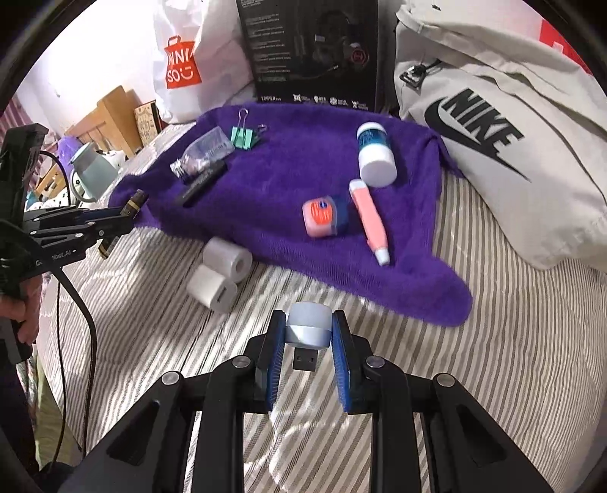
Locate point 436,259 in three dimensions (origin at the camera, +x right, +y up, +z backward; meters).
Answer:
(0.083, -0.001, -0.136)

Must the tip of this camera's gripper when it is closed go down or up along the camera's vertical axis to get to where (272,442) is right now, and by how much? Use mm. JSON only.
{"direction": "down", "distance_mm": 92}

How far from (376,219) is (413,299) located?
75mm

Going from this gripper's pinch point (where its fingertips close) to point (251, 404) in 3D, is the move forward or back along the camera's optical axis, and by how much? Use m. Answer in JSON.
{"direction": "back", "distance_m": 0.066}

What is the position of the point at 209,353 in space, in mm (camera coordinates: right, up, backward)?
(-78, -75, -161)

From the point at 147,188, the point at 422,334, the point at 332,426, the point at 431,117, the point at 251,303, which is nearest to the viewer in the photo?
the point at 332,426

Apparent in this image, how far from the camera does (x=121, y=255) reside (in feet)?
0.735

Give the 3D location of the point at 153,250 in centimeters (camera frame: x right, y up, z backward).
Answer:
(-17.2, 0.8, -21.9)

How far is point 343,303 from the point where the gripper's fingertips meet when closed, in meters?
0.049

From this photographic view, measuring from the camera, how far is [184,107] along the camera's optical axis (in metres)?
0.325

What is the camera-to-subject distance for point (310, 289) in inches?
7.08

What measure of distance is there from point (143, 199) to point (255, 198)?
11.8cm

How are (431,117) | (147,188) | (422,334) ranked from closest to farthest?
1. (422,334)
2. (431,117)
3. (147,188)

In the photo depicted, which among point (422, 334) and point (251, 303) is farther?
point (251, 303)

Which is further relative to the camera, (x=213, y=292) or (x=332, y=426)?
(x=213, y=292)

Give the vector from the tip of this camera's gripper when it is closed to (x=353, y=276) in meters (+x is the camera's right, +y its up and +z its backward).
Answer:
(0.028, 0.025, -0.019)

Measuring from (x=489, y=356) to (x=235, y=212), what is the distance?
0.871ft

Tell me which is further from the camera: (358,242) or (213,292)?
(358,242)

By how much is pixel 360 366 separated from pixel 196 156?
0.932 feet

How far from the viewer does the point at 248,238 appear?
168 mm

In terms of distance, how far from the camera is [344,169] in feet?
0.770

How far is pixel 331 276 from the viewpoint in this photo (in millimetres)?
163

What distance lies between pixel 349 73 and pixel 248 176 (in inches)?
8.30

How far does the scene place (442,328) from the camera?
0.151 m

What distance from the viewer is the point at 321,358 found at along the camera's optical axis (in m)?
0.153

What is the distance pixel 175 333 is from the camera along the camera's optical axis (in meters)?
0.172

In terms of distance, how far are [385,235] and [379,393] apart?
5.34 inches
